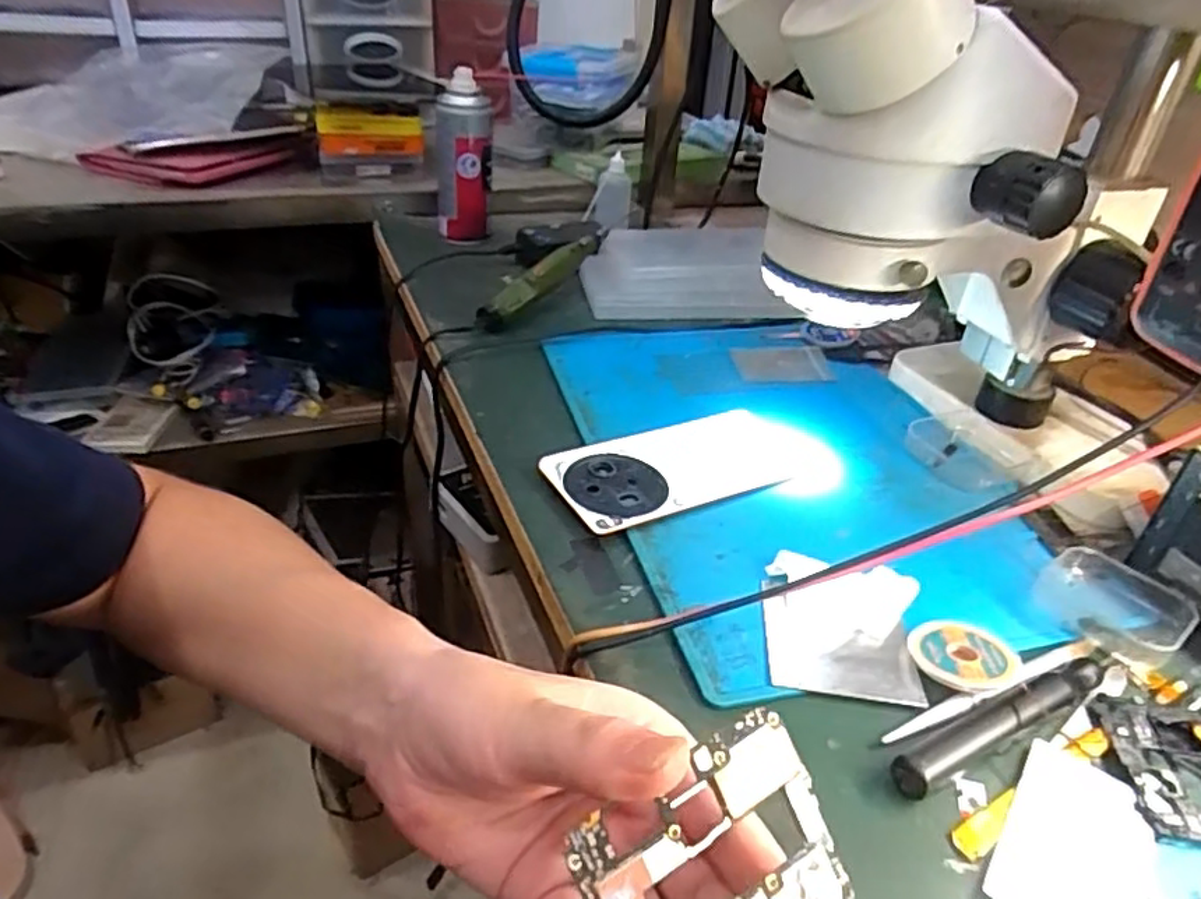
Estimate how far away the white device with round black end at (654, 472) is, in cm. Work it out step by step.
Opposite edges: (560, 497), (794, 439)
Physical size across the view ~ 14.2 cm
Size in the image = sqrt((794 - 560)**2 + (497 - 439)**2) = 241 px
Focal length ~ 780 px
Depth = focal length * physical size / size in the image = 780 * 14.2 / 241 = 46.0 cm
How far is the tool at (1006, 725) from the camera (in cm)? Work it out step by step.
Opposite edges: (895, 786), (1105, 658)
Physical size across the view ~ 10.3 cm
Size in the image = sqrt((1105 - 895)**2 + (786 - 658)**2) = 246 px
Depth = focal length * physical size / size in the image = 780 * 10.3 / 246 = 32.7 cm
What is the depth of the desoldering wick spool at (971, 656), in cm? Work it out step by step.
Opposite edges: (910, 630), (1011, 680)
Physical size across the view ~ 5.1 cm
Size in the image = sqrt((1011 - 910)**2 + (680 - 630)**2) = 113 px
Depth = focal length * physical size / size in the image = 780 * 5.1 / 113 = 35.2 cm
